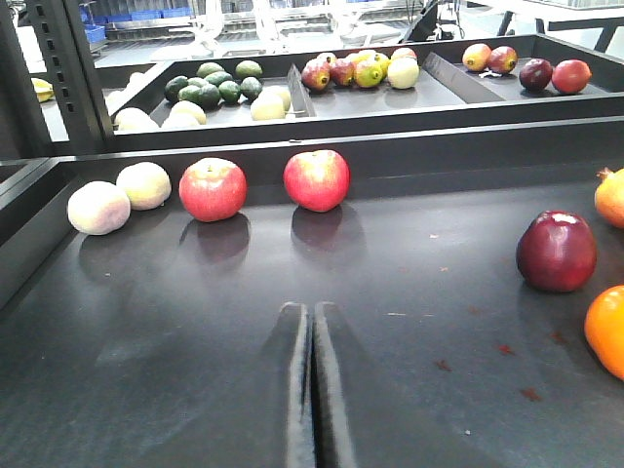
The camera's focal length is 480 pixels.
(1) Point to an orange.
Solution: <609, 332>
